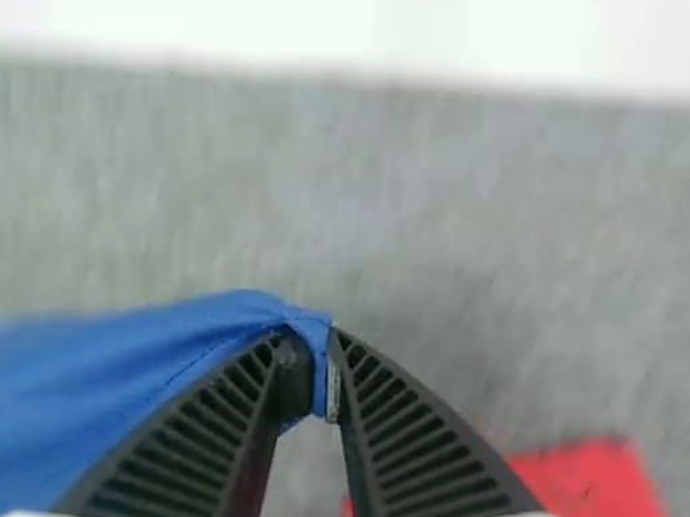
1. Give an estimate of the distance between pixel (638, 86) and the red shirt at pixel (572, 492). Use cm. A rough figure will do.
30
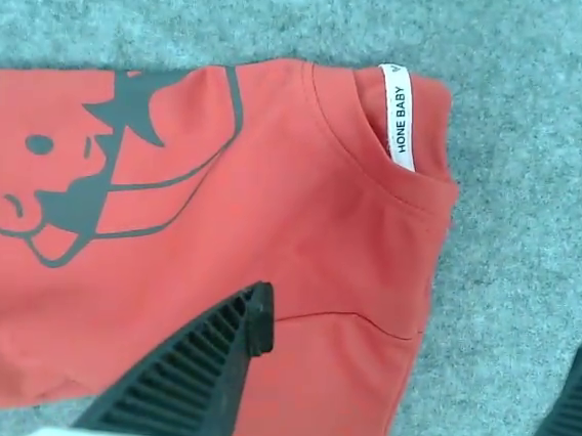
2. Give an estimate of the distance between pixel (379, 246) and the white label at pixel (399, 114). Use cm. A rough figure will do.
6
